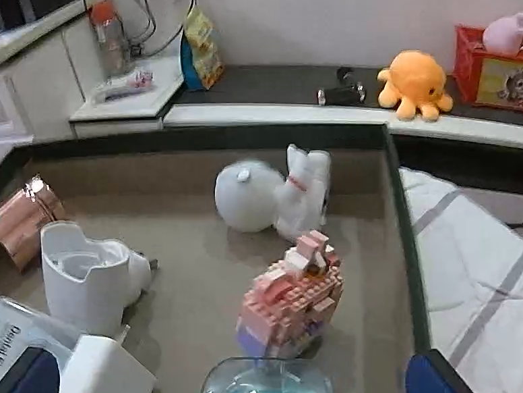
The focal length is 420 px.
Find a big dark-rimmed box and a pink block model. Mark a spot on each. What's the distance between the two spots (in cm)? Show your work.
Big dark-rimmed box: pixel (412, 285), depth ≈ 16.3 cm
Pink block model: pixel (295, 300), depth ≈ 16.7 cm
Difference in the image plane ≈ 5.0 cm
Depth difference = 16.7 − 16.3 = 0.4 cm
Straight-line distance = √(difference in the image plane² + depth difference²) = √(5.0² + 0.4²) = 5.0 cm
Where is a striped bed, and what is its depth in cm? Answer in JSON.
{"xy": [519, 285], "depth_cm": 19.8}
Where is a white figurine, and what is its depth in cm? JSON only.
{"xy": [271, 194], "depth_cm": 23.4}
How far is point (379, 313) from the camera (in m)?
0.20
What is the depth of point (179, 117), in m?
1.06
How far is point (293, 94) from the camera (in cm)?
105.5
